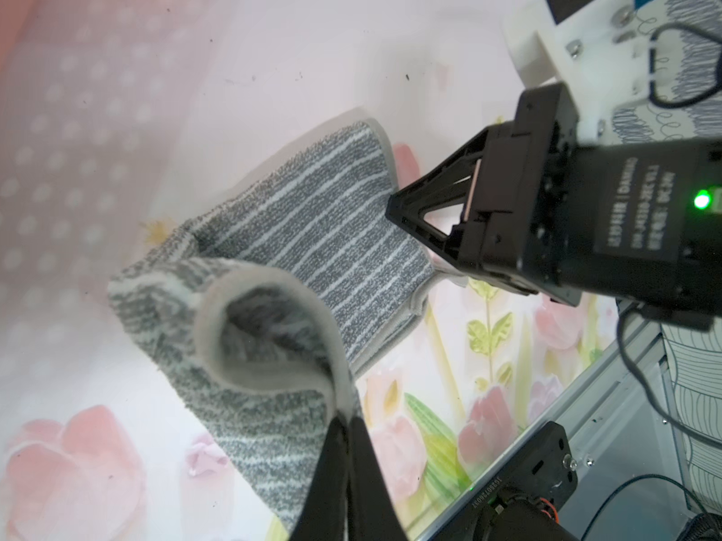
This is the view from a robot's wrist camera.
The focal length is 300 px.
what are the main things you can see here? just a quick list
cloth, two black grippers, floral tabletop, cables, metal rail
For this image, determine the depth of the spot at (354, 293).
I'd estimate 19.5 cm.
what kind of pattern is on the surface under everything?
pink flowers with green leaves, plus some pale dots
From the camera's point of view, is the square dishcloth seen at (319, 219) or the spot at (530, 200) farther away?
The square dishcloth seen at (319, 219) is further.
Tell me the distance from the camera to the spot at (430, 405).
23.0 cm.
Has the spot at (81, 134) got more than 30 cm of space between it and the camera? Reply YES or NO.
NO
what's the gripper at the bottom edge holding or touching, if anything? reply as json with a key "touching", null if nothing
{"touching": "grey and white cloth"}
